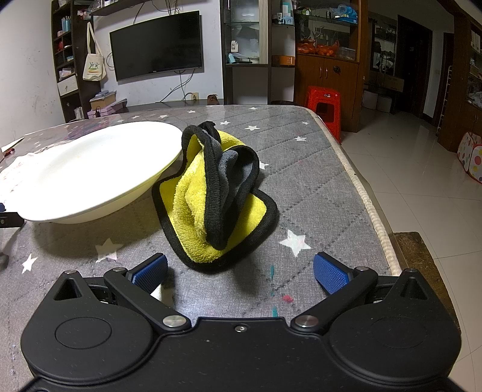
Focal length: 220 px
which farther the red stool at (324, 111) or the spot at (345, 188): The red stool at (324, 111)
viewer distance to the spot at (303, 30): 1.8 meters
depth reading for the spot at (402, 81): 2.8 meters
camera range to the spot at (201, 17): 1.6 meters
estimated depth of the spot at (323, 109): 1.8 meters
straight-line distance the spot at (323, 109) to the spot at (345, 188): 1.9 meters
